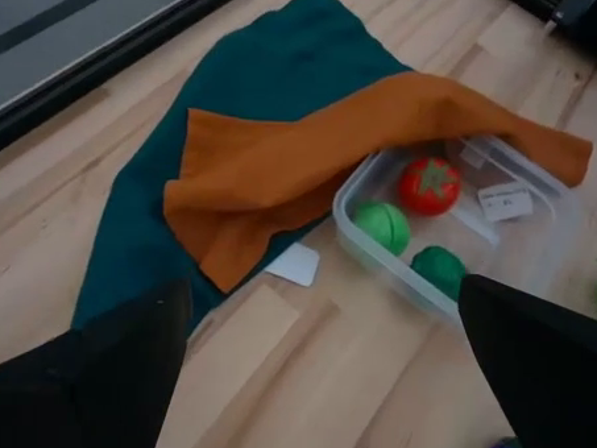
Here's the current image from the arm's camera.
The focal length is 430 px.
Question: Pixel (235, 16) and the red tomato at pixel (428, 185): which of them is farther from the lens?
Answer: The farther one is pixel (235, 16).

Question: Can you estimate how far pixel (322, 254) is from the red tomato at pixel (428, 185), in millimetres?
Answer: Around 112 mm, point to point.

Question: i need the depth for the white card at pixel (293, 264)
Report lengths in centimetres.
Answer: Looks like 37.3 cm.

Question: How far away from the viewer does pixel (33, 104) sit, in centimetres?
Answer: Estimated at 38.1 cm.

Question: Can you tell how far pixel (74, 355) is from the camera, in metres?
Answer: It's roughly 0.064 m from the lens.

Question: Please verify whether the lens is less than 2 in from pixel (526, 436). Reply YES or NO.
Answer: NO

